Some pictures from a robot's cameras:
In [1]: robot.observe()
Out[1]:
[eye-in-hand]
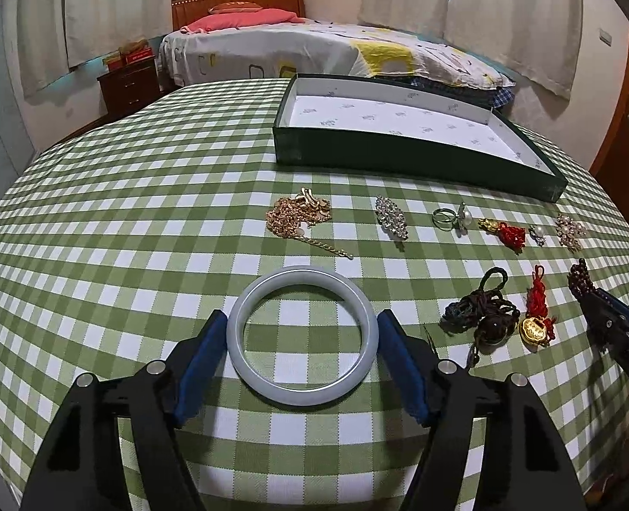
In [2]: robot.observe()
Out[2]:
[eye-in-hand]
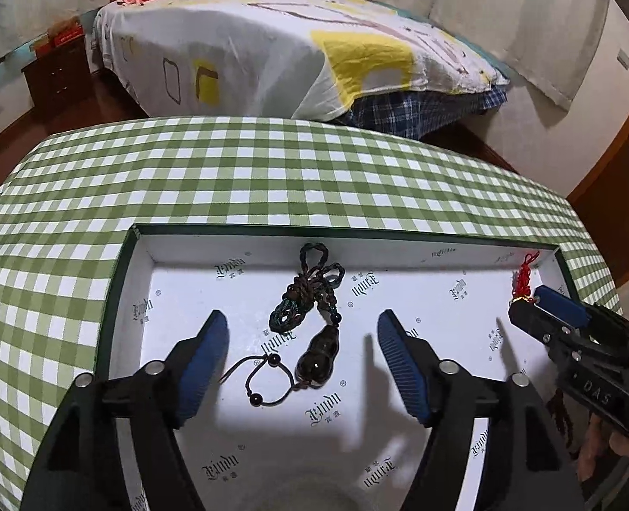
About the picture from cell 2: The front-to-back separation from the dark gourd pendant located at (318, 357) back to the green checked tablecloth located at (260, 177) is 9.3 cm.
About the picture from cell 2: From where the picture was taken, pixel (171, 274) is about 13.2 cm away.
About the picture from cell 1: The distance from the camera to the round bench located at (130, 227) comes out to 16.1 cm.
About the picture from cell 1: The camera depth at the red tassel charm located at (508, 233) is 16.6 cm.
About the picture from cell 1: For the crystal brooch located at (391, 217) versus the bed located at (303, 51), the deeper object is the bed.
